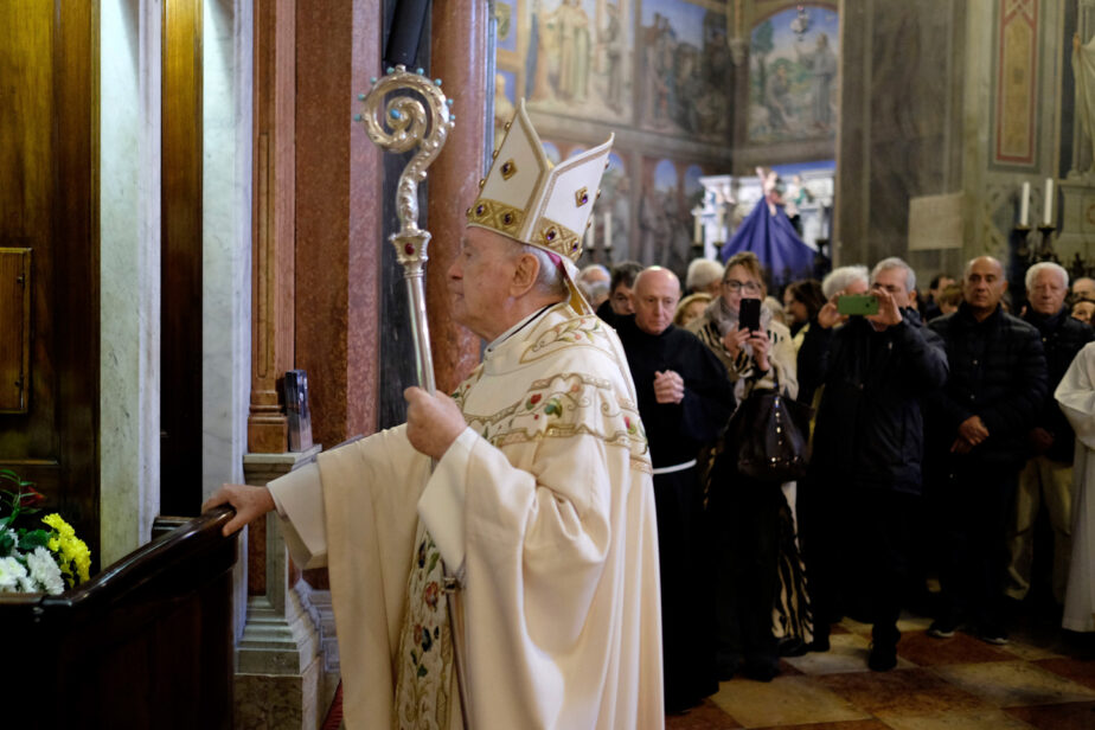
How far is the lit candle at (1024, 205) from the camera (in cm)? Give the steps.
Endpoints: (1025, 181), (1023, 229)
True span ≈ 40.3 cm
Span in pixels = √((1025 - 1023)² + (229 - 181)²) = 48 px
Focal length ≈ 1070 px
Distance = focal length · true span / span in pixels = 1070 · 40.3 / 48 = 898.4 cm
